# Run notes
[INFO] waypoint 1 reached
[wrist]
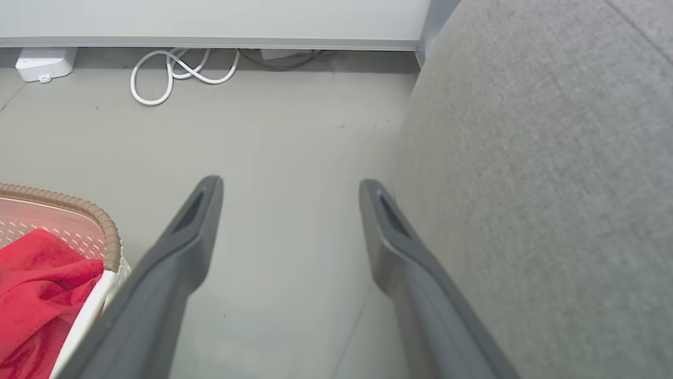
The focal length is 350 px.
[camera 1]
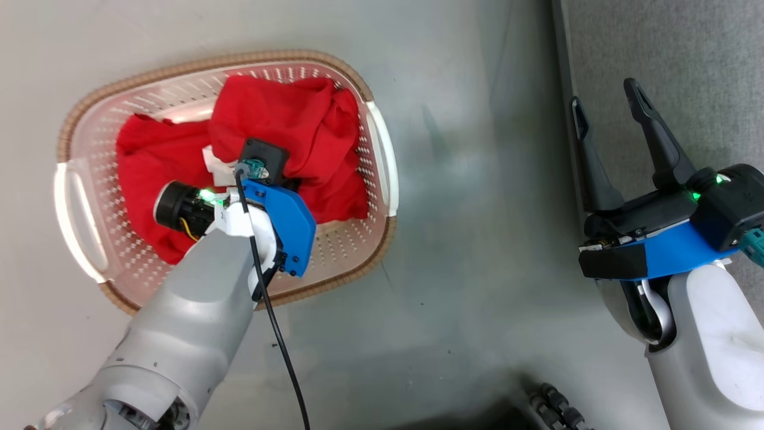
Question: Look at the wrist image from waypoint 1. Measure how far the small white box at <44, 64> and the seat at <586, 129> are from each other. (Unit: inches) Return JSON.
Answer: {"result_in": 31.8}

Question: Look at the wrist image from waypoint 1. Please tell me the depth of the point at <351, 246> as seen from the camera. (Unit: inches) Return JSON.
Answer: {"result_in": 17.7}

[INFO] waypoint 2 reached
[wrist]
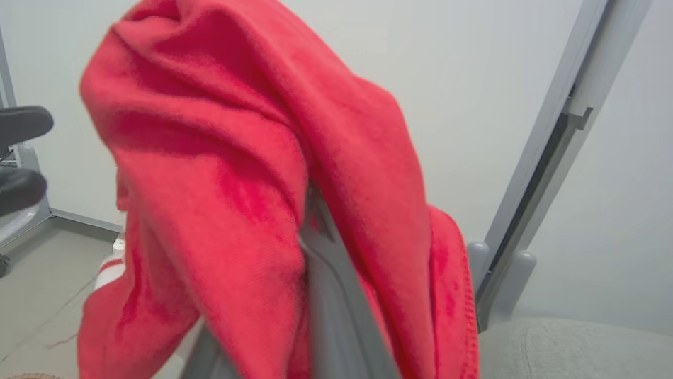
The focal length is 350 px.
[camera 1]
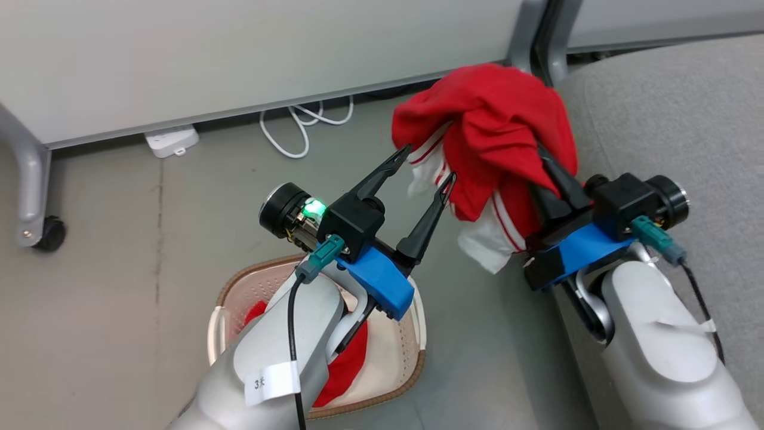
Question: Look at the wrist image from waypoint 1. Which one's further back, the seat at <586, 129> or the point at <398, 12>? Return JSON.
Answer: {"result": "point at <398, 12>"}

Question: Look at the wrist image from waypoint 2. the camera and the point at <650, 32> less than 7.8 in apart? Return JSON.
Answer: {"result": false}

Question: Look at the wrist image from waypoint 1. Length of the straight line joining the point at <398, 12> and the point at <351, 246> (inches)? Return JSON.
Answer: {"result_in": 14.7}

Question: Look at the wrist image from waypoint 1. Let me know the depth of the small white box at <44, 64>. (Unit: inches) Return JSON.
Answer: {"result_in": 22.5}

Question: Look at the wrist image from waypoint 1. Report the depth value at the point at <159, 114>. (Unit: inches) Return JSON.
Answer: {"result_in": 21.9}

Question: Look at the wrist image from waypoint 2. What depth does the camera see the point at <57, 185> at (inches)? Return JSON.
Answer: {"result_in": 28.9}

